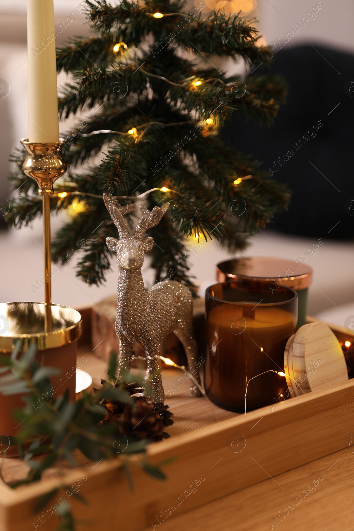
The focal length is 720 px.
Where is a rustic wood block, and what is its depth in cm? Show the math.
Location: (111, 340)
Endpoints: (91, 329), (204, 337)
Size in the image = sqrt((204 - 91)^2 + (337 - 329)^2) = 113 px
Real size: about 9.5 cm
Distance = focal length * real size / size in the image = 720 * 9.5 / 113 = 60.5 cm
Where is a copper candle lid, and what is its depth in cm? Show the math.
Location: (266, 270)
Endpoints: (216, 266), (311, 274)
Size in the image = sqrt((311 - 216)^2 + (274 - 266)^2) = 95 px
Real size: about 8.3 cm
Distance = focal length * real size / size in the image = 720 * 8.3 / 95 = 62.9 cm
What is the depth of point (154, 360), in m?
0.513
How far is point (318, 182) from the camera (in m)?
0.843
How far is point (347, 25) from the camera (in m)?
0.806
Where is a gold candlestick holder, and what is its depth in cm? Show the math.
Location: (44, 177)
Endpoints: (43, 143), (49, 329)
Size in the image = sqrt((49 - 43)^2 + (329 - 143)^2) = 186 px
Real size: about 13.0 cm
Distance = focal length * real size / size in the image = 720 * 13.0 / 186 = 50.3 cm
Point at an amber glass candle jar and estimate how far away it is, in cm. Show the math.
Location: (247, 342)
Endpoints: (238, 411), (255, 281)
Size in the image = sqrt((255 - 238)^2 + (411 - 281)^2) = 131 px
Real size: about 9.4 cm
Distance = focal length * real size / size in the image = 720 * 9.4 / 131 = 51.7 cm
